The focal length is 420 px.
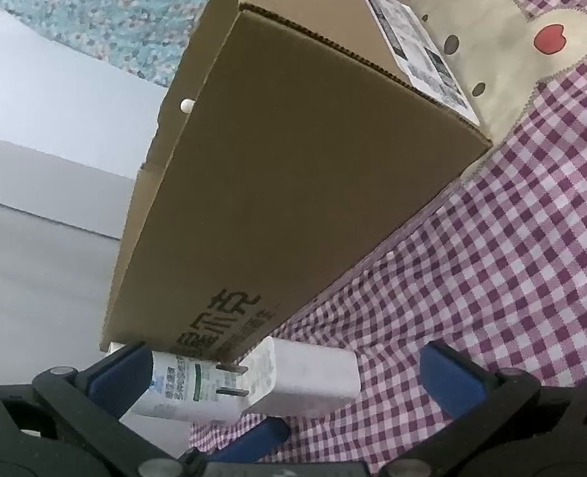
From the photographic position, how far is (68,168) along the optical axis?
3.511 feet

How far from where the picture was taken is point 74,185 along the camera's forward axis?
1.116 m

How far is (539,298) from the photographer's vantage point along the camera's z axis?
149 mm

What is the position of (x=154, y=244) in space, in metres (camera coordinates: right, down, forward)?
(-0.081, 0.003, 0.241)

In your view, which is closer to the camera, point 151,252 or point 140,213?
point 151,252

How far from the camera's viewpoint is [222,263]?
0.260 meters

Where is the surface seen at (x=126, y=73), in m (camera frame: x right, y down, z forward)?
(-0.606, -0.606, 1.397)

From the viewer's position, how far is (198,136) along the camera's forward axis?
0.593 feet

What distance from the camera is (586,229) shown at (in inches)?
5.35

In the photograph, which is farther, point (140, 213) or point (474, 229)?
point (140, 213)

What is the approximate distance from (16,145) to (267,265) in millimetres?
1076

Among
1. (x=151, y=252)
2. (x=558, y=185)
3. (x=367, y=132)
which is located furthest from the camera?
(x=151, y=252)

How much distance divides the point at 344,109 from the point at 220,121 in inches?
2.07

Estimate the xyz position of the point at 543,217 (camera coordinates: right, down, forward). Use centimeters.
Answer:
(10.4, -0.9, 15.6)

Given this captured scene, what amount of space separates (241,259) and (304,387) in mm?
86

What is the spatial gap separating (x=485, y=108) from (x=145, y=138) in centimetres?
122.3

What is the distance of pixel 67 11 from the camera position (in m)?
1.191

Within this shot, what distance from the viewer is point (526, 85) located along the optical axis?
0.577ft

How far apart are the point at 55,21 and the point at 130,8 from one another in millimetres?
288

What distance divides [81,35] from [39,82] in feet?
0.860

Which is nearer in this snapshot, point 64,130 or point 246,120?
point 246,120

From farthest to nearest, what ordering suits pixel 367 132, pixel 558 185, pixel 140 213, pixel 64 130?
pixel 64 130, pixel 140 213, pixel 367 132, pixel 558 185

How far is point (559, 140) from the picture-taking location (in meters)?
0.155
